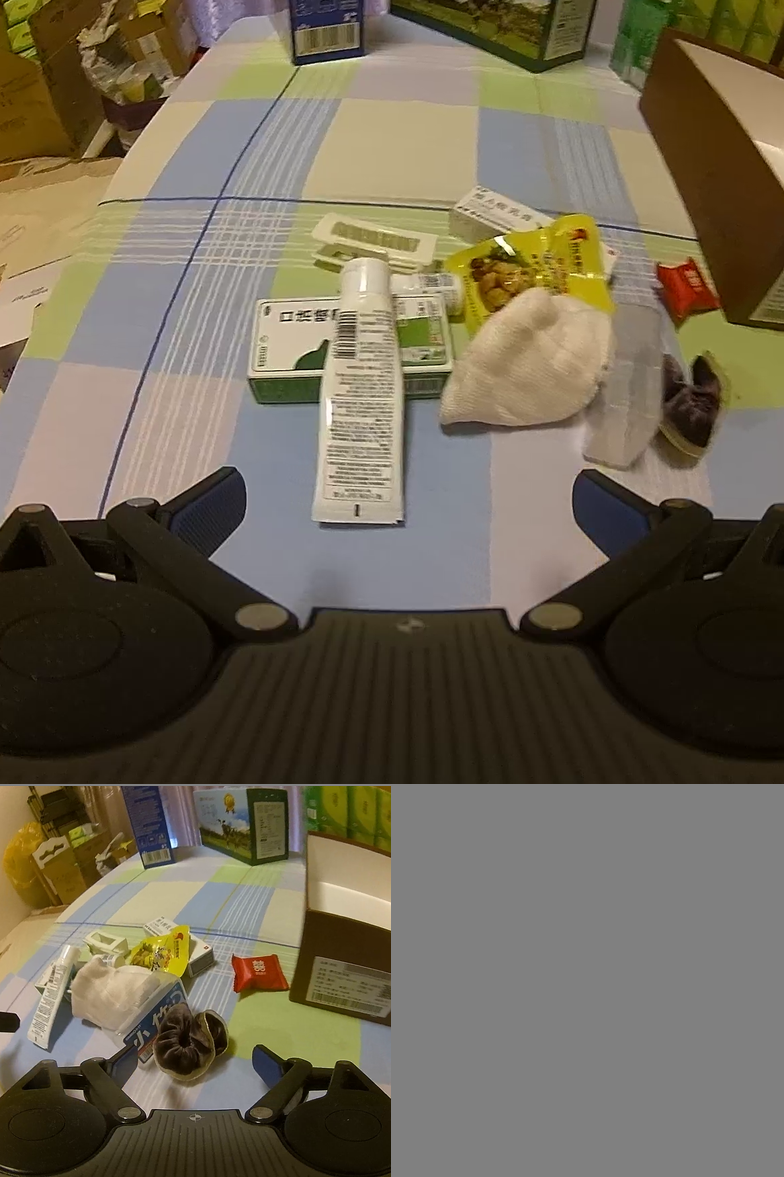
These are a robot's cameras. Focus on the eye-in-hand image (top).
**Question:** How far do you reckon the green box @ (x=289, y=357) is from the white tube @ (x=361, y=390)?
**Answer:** 4.7 centimeters

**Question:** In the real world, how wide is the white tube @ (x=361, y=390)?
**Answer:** 4.3 centimeters

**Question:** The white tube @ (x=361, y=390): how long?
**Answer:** 14.1 centimeters

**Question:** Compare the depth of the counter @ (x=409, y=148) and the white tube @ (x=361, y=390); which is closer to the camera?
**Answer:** The white tube

